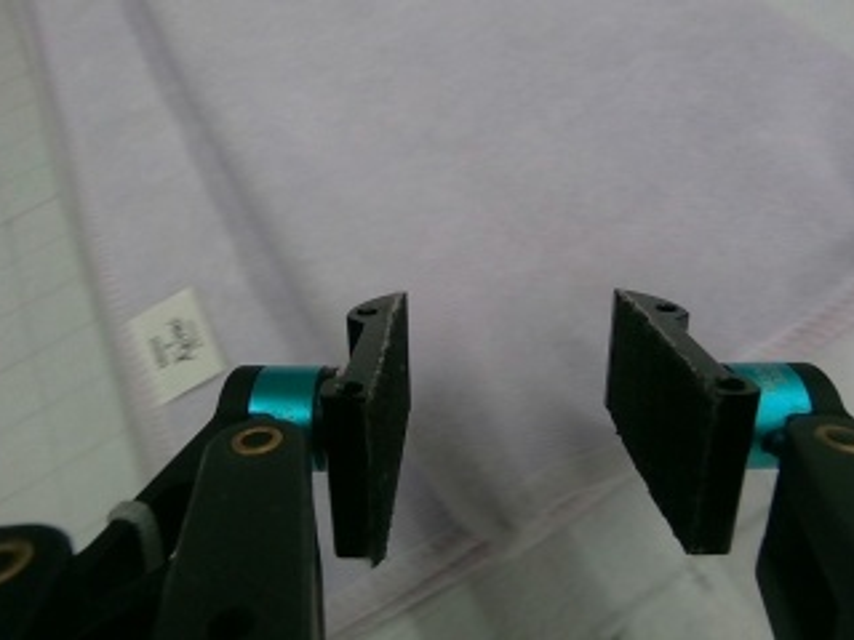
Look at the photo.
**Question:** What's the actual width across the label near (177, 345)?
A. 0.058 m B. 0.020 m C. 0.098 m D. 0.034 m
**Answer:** B. 0.020 m

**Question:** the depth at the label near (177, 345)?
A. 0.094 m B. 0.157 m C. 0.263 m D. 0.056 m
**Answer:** B. 0.157 m

